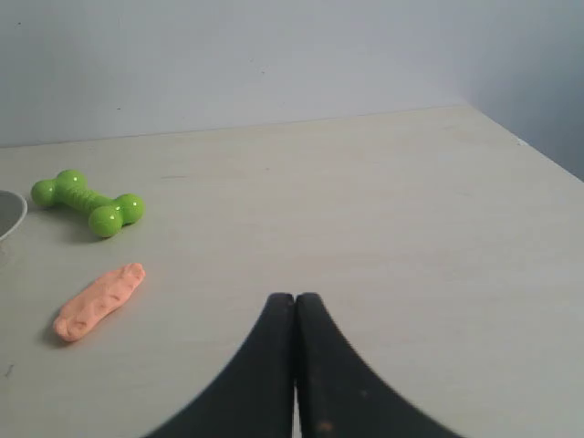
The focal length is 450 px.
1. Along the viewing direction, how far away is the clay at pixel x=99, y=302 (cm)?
36.5
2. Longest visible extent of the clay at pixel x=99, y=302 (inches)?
3.3
